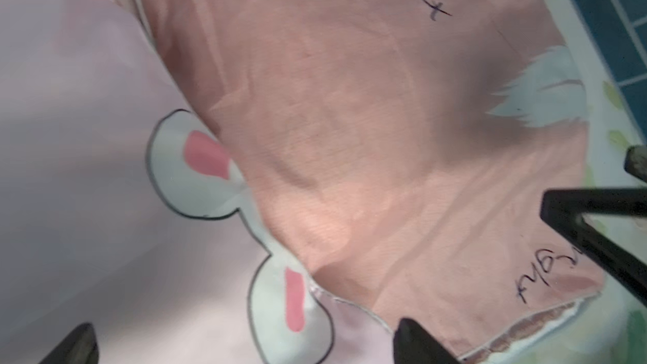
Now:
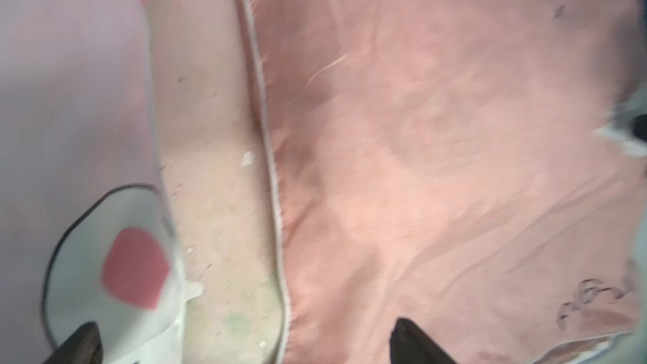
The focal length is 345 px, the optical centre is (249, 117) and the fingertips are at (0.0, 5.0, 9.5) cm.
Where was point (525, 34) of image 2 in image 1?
[397, 39]
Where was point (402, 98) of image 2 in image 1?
[282, 123]
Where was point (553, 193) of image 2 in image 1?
[458, 177]
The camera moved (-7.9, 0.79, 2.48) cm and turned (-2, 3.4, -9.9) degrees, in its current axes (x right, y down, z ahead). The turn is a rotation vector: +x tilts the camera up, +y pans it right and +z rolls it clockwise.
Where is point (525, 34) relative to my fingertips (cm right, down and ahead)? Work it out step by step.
In image 1: (397, 39)
Lens distortion: small
With the camera's turn undone = (397, 39) rotated by (2, -3.4, 9.9) degrees = (386, 53)
Disparity in x = 386 - 525 = -139 px
Pixels from centre = 386 - 249 = 137 px
Depth = (focal length * move right - pixels from centre * move ahead) / disparity = (345 * (-7.9) - 137 * 2.48) / (-139) = (-2725.5 - 339.76) / (-139) = -3065.26 / (-139) = 22.1 cm
Right of the camera ≈ 17.7 cm
Down from the camera ≈ -5.0 cm
Offset = (right, down, depth) - fingertips = (17.7, -5.0, 22.1) - (0.0, 5.0, 9.5) = (17.7, -10.0, 12.6) cm
Would the fingertips close on that exact spot? no
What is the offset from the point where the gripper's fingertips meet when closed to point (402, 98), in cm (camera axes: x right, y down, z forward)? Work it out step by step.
In image 1: (282, 123)
Lens distortion: small
With the camera's turn undone = (282, 123) rotated by (2, -3.4, 9.9) degrees = (261, 115)
Disparity in x = 261 - 402 = -141 px
Pixels from centre = 261 - 249 = 12 px
Depth = (focal length * move right - pixels from centre * move ahead) / disparity = (345 * (-7.9) - 12 * 2.48) / (-141) = (-2725.5 - 29.76) / (-141) = -2755.26 / (-141) = 19.5 cm
Right of the camera = (x - centre x) * depth / focal length = (402 - 249) * 19.5 / 345 = 8.6 cm
Down from the camera = (y - centre y) * depth / focal length = (98 - 117) * 19.5 / 345 = -1.1 cm
Offset = (right, down, depth) - fingertips = (8.6, -1.1, 19.5) - (0.0, 5.0, 9.5) = (8.6, -6.1, 10.0) cm
Would the fingertips close on that exact spot? no
